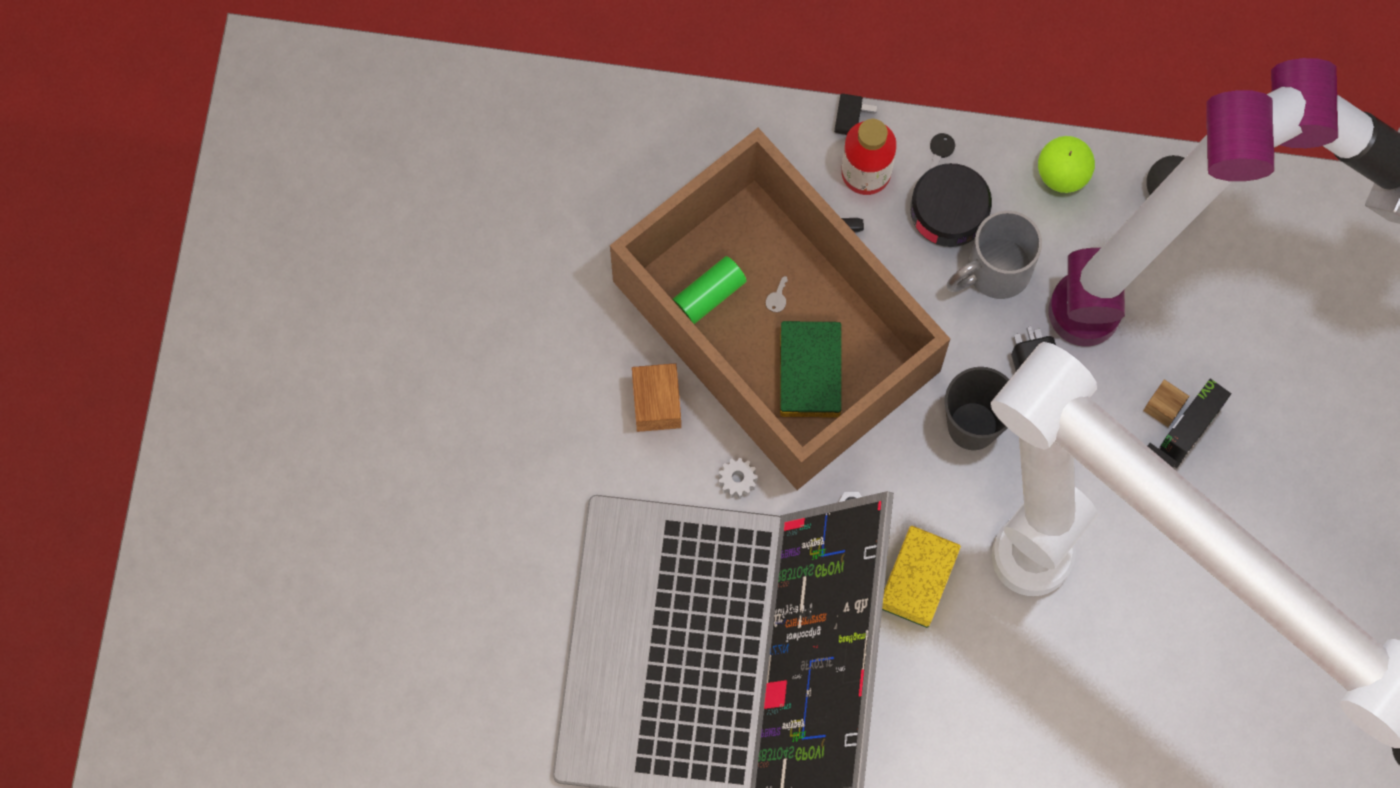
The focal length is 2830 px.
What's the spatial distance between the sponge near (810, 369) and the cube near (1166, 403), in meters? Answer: 0.37 m
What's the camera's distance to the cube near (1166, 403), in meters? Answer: 2.94 m
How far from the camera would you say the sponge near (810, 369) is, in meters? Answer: 2.95 m
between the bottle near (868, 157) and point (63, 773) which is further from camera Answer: Point (63, 773)
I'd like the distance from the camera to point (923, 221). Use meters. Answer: 2.99 m
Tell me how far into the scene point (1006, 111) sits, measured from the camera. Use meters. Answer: 3.92 m
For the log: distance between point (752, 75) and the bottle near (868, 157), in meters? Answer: 1.01 m
